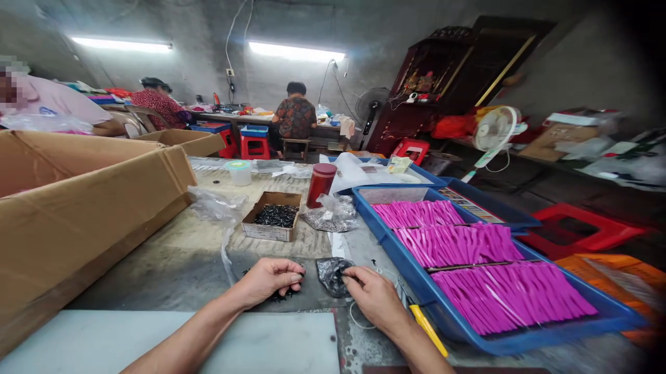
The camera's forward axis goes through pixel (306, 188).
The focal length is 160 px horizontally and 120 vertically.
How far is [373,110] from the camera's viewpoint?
206.4 cm

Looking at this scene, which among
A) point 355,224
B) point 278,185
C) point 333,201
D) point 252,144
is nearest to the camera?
point 333,201

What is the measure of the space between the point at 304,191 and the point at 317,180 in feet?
0.617

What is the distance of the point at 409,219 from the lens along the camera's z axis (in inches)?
16.94

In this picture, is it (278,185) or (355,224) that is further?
(278,185)

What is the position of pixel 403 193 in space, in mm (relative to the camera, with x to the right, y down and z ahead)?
(333, 21, 556)

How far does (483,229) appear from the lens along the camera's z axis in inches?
13.63

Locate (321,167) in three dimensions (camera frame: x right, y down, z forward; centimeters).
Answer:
(3.9, -7.1, 41.0)

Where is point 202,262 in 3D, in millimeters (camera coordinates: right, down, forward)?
(-213, 201, 332)

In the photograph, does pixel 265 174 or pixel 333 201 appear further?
pixel 265 174

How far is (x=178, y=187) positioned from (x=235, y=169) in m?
0.188

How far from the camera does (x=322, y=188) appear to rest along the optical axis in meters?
0.450

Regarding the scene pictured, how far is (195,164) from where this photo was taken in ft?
2.446

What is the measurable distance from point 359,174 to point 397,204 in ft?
0.682

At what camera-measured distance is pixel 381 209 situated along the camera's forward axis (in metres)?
0.455

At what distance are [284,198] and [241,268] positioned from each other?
25.1 centimetres

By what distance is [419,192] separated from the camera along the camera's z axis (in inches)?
22.53

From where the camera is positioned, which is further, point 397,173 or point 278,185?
point 397,173

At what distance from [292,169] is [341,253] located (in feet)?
1.672

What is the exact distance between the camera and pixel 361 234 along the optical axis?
1.437 ft

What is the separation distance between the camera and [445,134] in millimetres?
1888

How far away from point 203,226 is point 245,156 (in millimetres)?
1869

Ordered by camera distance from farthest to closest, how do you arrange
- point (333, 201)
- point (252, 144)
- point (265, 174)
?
point (252, 144) > point (265, 174) > point (333, 201)
